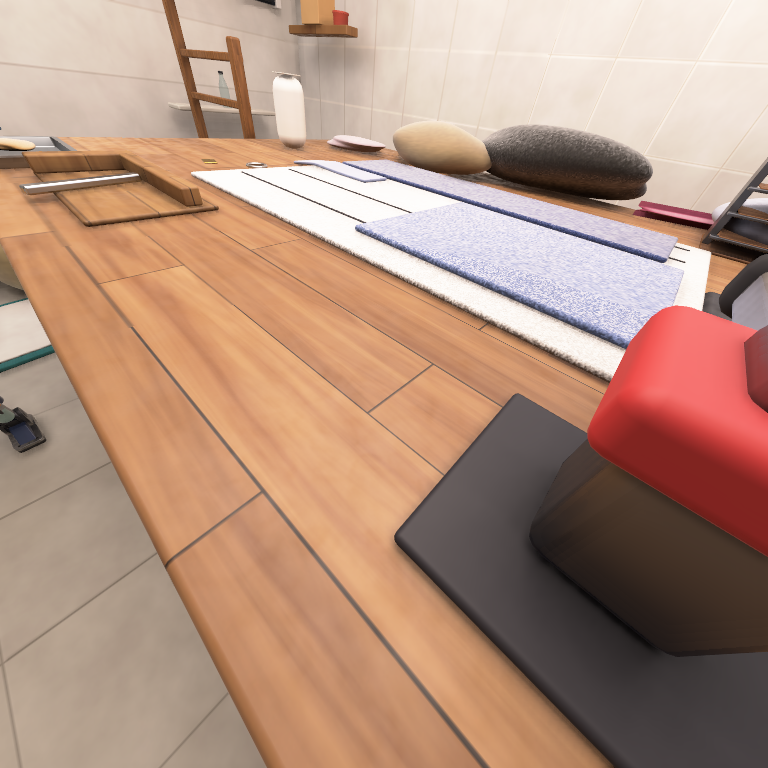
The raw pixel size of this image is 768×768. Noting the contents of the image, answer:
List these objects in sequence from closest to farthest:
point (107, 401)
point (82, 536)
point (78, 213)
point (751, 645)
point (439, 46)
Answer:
point (751, 645) → point (107, 401) → point (78, 213) → point (82, 536) → point (439, 46)

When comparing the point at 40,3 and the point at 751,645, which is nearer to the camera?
the point at 751,645

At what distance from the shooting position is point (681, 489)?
0.368 feet

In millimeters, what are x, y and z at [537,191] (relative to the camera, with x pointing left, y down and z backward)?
(-693, -868, -1311)

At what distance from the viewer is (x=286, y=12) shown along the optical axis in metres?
2.158

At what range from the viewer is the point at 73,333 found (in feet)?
1.138

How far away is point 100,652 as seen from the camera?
2.211 ft

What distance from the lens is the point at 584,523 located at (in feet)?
0.539

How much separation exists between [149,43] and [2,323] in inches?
73.98

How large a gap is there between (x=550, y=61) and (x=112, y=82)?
2494 mm

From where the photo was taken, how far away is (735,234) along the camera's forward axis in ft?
2.846

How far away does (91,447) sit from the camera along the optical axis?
40.29 inches

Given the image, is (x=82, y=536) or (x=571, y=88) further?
(x=571, y=88)

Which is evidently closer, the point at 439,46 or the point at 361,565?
the point at 361,565

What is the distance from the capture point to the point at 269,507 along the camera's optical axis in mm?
228

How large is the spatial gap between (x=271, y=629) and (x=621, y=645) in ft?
0.708

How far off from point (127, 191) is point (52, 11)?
1.991m

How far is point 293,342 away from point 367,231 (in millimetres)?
389

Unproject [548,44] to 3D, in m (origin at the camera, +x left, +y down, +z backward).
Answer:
(-0.801, -1.653, -1.414)

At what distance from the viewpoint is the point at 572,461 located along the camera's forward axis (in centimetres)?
22.3

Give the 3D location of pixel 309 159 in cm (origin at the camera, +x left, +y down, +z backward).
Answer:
(33.7, -101.4, -131.2)

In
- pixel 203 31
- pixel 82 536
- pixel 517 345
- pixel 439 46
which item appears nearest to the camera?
pixel 517 345

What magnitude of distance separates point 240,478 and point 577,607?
0.857 feet
